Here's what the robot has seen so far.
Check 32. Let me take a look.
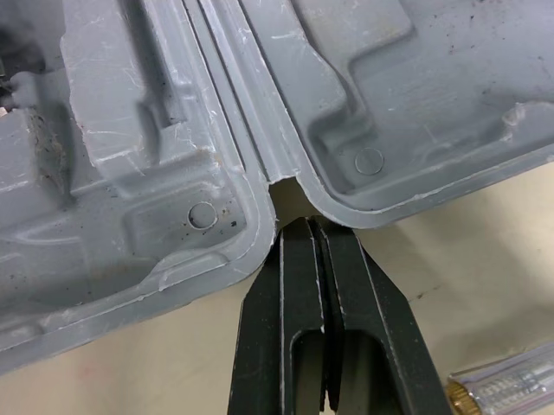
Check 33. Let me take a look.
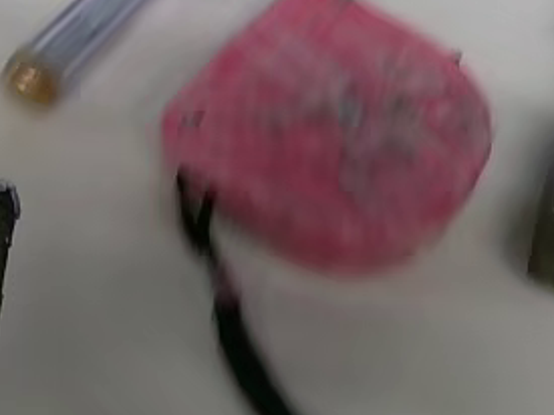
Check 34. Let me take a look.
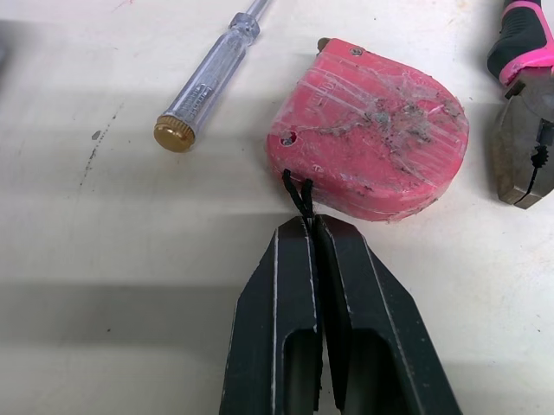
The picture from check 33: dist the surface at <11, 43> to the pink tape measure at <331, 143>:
8 cm
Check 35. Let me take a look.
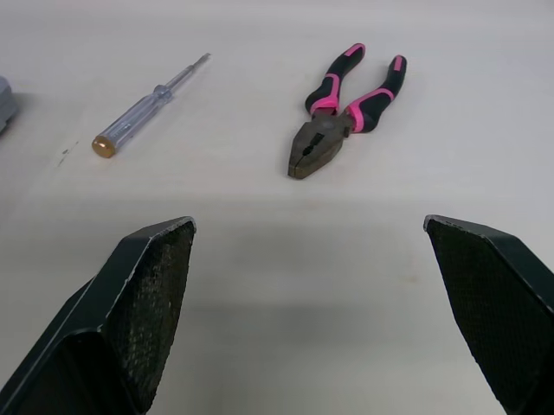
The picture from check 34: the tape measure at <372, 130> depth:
10 cm
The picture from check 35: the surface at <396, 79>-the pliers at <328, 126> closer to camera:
the pliers at <328, 126>
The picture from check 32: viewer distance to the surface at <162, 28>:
10 cm
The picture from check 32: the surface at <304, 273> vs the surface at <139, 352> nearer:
the surface at <304, 273>
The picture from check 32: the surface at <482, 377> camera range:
10 cm
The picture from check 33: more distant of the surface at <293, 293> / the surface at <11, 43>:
the surface at <11, 43>
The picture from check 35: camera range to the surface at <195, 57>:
29 cm
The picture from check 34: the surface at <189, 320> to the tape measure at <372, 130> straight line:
8 cm
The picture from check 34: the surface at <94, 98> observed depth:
13 cm
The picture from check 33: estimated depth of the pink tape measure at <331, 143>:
16 cm
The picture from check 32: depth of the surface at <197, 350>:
10 cm
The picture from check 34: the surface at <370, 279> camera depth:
7 cm
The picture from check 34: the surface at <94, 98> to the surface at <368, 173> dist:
11 cm
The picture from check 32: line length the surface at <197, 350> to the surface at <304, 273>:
5 cm
